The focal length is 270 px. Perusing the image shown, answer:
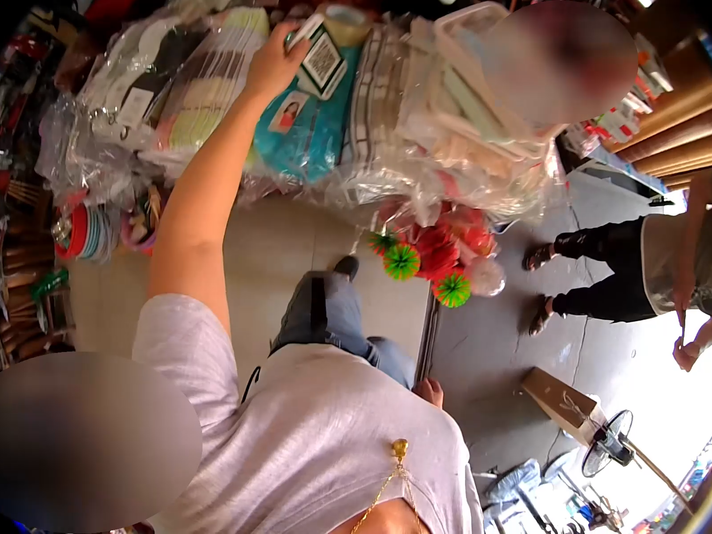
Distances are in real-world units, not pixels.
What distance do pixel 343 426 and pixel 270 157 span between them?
39.0 centimetres

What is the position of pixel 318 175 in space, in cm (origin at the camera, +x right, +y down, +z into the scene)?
(-6.4, -15.5, 44.5)

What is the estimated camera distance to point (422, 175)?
47.1 centimetres

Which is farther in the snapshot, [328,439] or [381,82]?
[381,82]

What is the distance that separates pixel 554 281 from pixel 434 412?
4.676 feet

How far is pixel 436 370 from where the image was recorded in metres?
1.305

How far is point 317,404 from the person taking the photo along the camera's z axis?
19.8cm

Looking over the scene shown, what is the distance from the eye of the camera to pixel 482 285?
21.80 inches

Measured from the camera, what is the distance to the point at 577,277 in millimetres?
1241

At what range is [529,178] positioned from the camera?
0.423 meters

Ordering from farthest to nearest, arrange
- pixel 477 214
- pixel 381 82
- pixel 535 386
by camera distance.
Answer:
pixel 535 386, pixel 477 214, pixel 381 82

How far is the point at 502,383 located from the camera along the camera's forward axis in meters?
1.279

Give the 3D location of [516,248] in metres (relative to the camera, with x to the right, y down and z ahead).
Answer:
(0.833, -0.097, 1.242)

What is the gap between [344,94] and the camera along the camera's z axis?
411mm

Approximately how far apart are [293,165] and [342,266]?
2.998 ft

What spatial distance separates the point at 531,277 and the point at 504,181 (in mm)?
1071

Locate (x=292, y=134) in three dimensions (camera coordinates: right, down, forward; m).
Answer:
(-0.102, -0.211, 0.392)

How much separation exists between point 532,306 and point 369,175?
1.291 meters

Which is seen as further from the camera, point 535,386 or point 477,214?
point 535,386

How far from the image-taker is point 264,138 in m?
0.386

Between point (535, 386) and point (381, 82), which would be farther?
point (535, 386)

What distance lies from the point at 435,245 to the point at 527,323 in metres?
1.006

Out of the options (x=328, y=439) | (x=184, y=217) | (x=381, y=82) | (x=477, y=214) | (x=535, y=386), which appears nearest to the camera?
(x=328, y=439)
